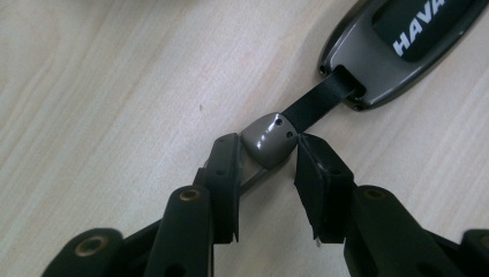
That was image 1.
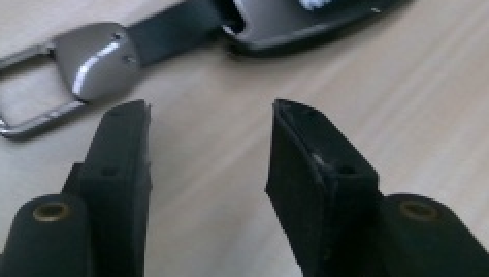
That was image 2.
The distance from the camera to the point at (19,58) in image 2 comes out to 4 inches.
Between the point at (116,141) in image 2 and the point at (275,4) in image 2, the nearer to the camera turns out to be the point at (116,141) in image 2.
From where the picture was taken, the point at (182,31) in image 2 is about 5 inches away.
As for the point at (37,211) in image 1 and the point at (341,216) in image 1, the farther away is the point at (37,211) in image 1.
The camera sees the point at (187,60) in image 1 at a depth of 4 inches.
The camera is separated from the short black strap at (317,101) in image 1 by 4 inches.
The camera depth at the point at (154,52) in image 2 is 5 inches.
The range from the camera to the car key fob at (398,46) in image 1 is 4 inches.
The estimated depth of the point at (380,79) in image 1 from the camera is 4 inches.
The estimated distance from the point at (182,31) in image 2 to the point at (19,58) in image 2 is 2 inches.
